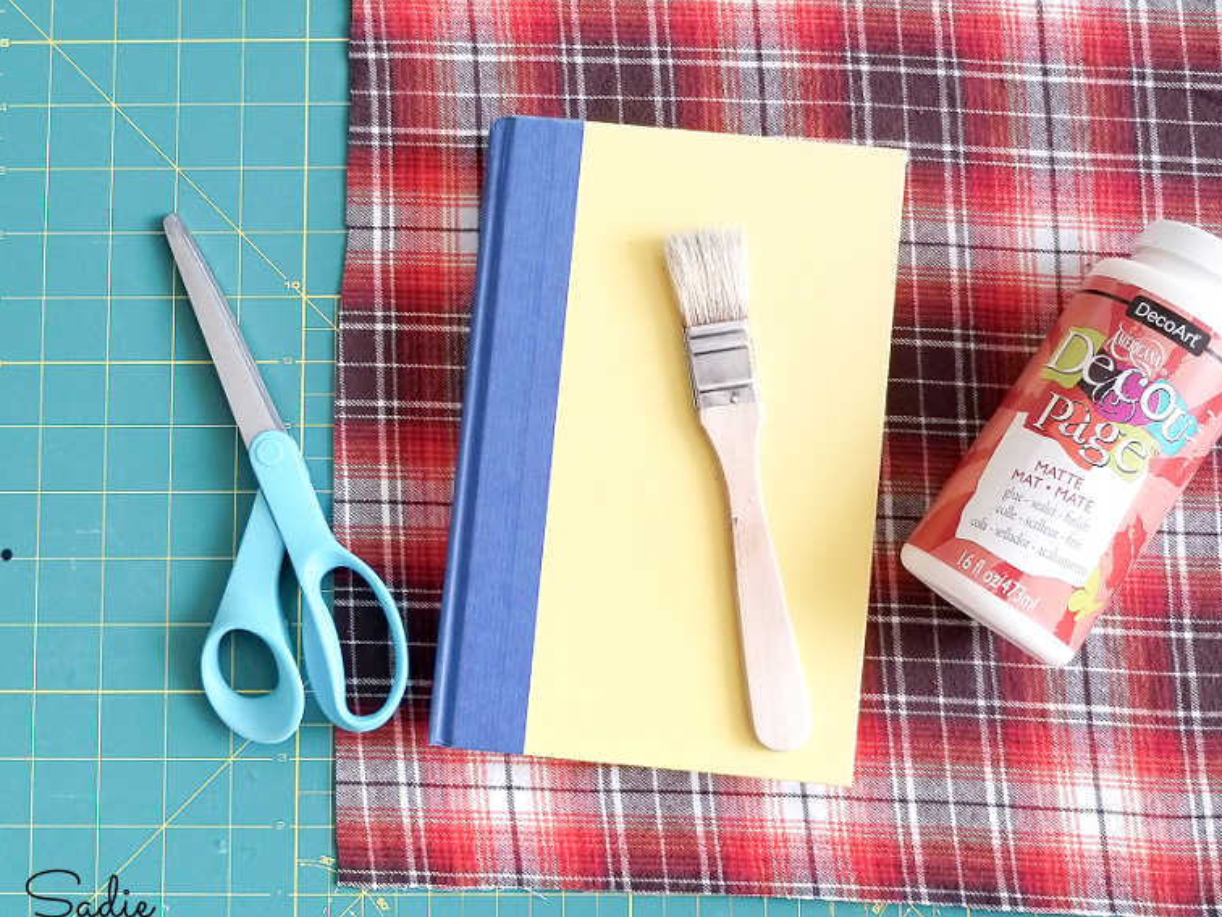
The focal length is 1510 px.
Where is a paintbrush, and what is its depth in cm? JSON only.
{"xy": [736, 458], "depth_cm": 56.4}
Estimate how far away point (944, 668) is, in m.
0.578
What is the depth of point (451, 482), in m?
0.584
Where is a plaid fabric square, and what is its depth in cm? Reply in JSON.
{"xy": [1014, 190], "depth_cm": 59.0}
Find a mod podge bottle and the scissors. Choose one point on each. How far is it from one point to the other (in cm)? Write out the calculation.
Mod podge bottle: at (1098, 437), depth ≈ 51.9 cm
Scissors: at (273, 547), depth ≈ 58.1 cm
Difference across the image ≈ 30.7 cm
Depth difference = 58.1 - 51.9 = 6.2 cm
Distance = √(difference across the image² + depth difference²) = √(30.7² + 6.2²) = 31.3 cm
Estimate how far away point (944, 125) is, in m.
0.593
